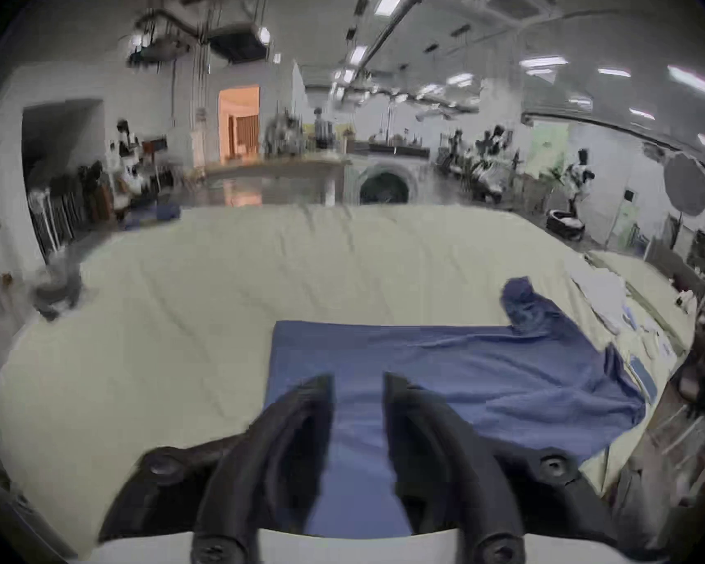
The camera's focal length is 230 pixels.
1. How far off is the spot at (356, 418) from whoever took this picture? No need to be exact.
It's about 25 cm away.
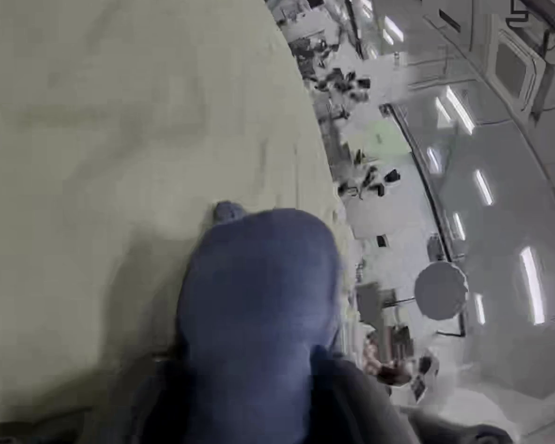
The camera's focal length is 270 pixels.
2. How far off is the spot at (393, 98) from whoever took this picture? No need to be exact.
It's about 647 cm away.
